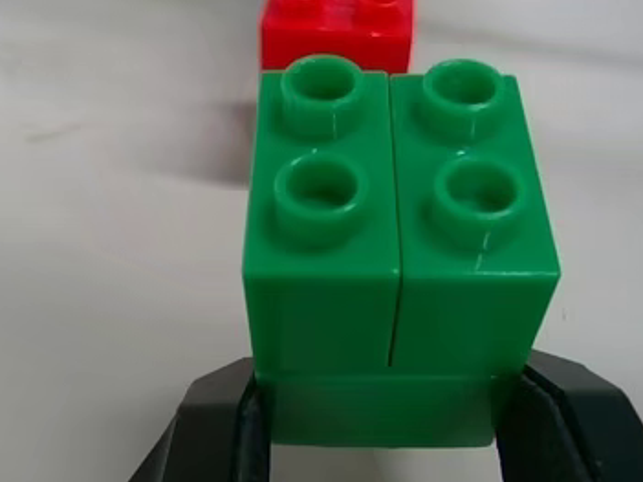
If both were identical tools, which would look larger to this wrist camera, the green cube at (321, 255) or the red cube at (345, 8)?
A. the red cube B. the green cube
B.
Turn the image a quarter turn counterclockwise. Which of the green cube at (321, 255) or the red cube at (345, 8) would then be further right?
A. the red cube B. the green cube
B.
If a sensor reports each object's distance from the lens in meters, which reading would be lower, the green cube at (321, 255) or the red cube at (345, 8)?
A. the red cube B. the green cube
B.
